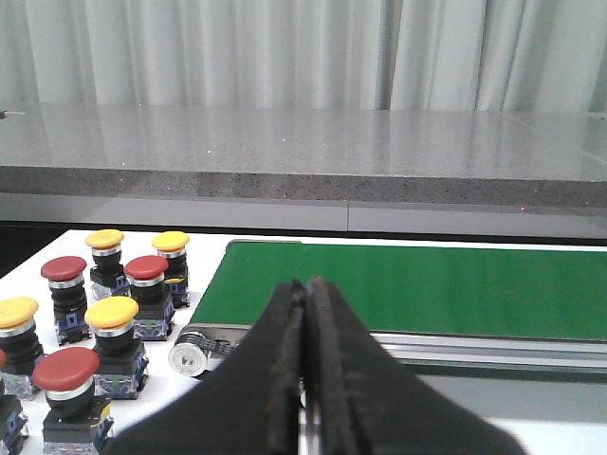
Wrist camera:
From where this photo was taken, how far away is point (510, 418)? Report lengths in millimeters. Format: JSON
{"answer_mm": 358}
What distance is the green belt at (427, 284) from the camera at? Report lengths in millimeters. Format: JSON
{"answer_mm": 408}
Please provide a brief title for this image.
Simulated Conveyor and Colored-Top Objects
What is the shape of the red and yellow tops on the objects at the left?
The tops are round, like short discs.
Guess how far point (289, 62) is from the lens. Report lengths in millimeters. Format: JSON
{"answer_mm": 1116}
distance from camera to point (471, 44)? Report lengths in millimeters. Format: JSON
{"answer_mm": 1057}
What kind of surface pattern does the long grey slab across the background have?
The slab has a fine, speckled pattern resembling granite.
